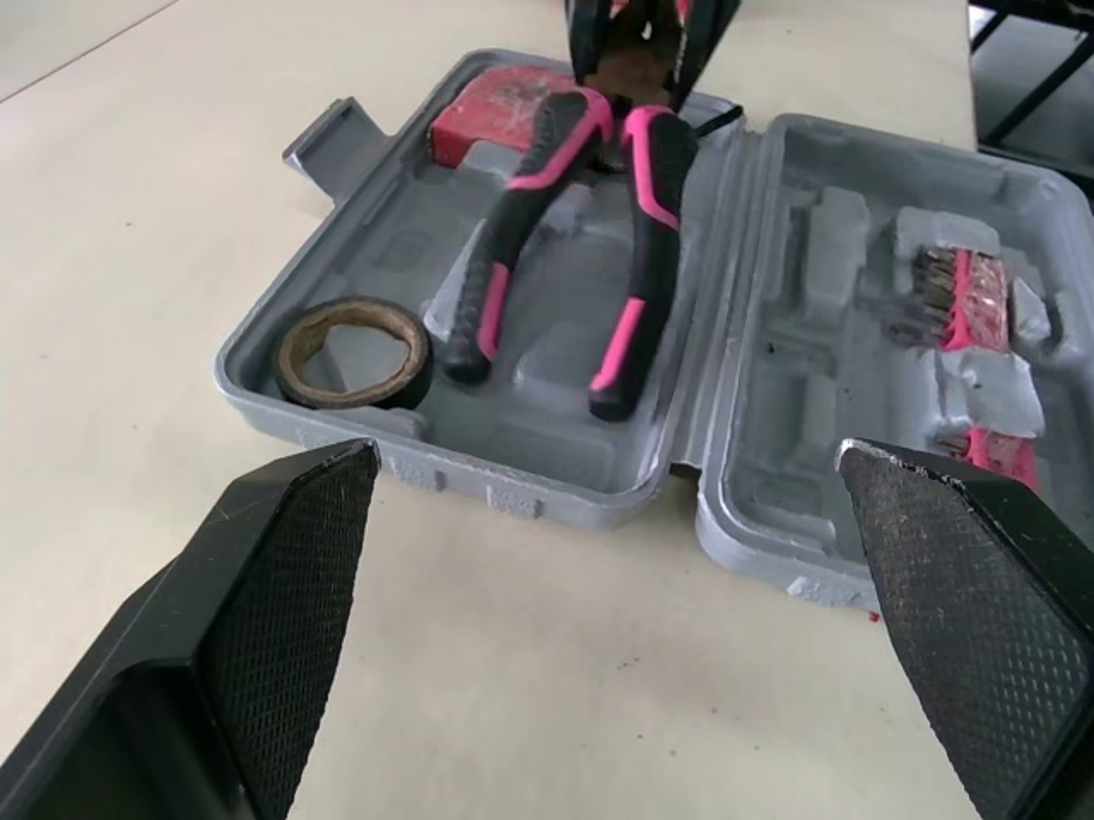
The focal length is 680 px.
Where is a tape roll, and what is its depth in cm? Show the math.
Location: (404, 388)
Edge pixels: (274, 353), (429, 353)
Size in the image = 429 - 274 = 155 px
Real size ~ 4.2 cm
Distance from the camera = focal length * real size / size in the image = 680 * 4.2 / 155 = 18.4 cm
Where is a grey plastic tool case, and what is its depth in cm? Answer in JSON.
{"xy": [807, 214], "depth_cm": 23.9}
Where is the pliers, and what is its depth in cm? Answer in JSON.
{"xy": [640, 58], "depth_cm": 21.2}
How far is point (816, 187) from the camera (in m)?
0.261
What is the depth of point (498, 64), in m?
0.283
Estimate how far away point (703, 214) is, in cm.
23.7
